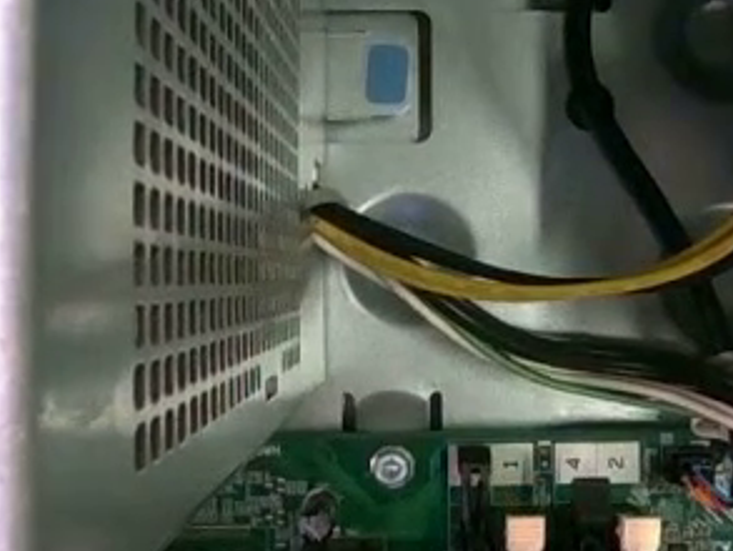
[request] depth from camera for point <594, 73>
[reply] 198 millimetres
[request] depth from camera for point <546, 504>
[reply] 188 millimetres
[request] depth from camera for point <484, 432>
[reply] 192 millimetres
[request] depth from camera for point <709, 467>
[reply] 182 millimetres
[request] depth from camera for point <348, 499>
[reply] 192 millimetres
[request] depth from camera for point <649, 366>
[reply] 186 millimetres
